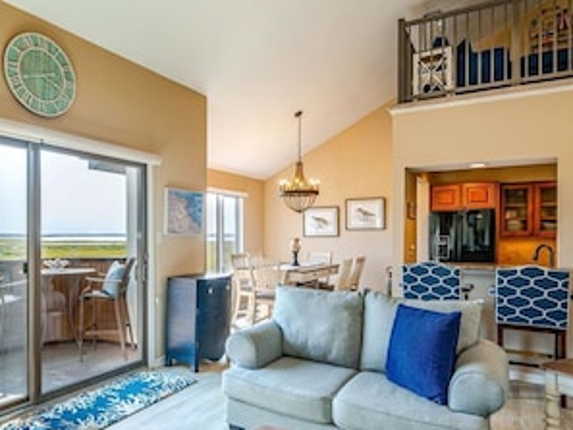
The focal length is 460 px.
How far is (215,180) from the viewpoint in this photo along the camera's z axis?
7124 millimetres

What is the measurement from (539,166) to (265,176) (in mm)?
4071

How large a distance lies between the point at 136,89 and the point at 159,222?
126 centimetres

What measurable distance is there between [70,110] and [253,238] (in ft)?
16.4

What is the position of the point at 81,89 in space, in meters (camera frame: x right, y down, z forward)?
(-1.69, -1.01, 3.56)

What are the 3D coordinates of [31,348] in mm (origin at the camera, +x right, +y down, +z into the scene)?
(-1881, 976, 3031)

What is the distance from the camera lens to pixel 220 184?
7.25 metres

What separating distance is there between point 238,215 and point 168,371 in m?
4.17

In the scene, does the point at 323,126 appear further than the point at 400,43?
Yes

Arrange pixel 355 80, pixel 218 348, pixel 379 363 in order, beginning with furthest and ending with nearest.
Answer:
pixel 355 80 → pixel 218 348 → pixel 379 363

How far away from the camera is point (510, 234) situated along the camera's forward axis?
7061mm

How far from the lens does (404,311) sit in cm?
271

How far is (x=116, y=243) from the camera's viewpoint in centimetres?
407

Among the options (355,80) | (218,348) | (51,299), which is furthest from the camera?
(355,80)

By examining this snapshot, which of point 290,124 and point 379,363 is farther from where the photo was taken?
point 290,124

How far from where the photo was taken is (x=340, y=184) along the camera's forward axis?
789cm

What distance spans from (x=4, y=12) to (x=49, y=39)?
35 centimetres

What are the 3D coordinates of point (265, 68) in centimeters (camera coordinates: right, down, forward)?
(-30, -157, 510)

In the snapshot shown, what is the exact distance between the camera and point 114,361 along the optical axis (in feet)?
12.9

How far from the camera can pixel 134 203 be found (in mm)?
4239

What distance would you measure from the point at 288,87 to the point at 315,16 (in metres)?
1.21

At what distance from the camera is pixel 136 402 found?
3.24 meters
